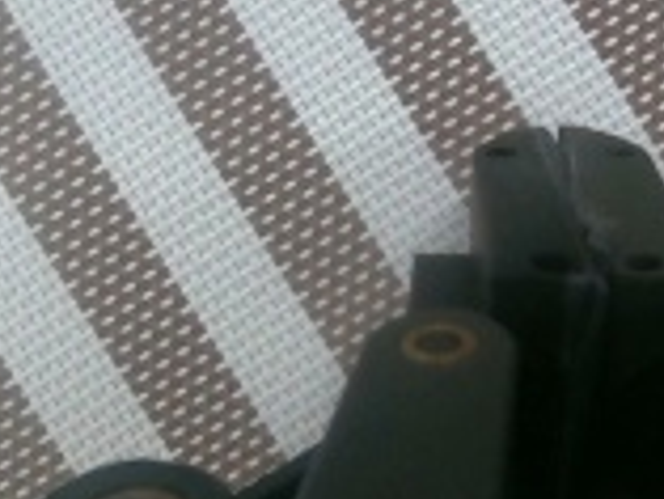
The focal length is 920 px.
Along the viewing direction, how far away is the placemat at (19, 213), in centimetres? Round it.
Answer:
12 centimetres
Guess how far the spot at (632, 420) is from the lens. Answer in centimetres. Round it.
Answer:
8 centimetres
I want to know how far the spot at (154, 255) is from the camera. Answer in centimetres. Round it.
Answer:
11 centimetres
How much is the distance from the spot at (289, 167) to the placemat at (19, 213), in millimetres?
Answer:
33 millimetres
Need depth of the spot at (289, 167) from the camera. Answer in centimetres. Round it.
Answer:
11 centimetres
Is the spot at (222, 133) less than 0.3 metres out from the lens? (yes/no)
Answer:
Yes
